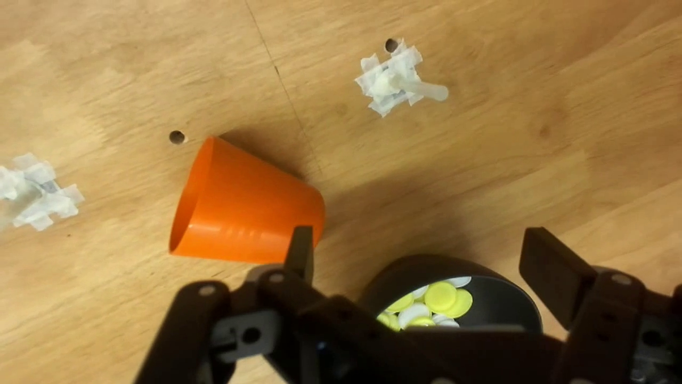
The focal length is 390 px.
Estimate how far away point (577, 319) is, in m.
0.09
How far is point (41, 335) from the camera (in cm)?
30.1
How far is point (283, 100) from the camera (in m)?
0.27
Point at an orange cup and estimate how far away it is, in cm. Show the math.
Location: (245, 203)
Edge pixels: (234, 260), (270, 165)
Apparent size = sqrt((270 - 234)^2 + (260 - 165)^2) = 102 px
Real size ≈ 6.0 cm
Depth = focal length * real size / apparent size = 390 * 6.0 / 102 = 22.9 cm
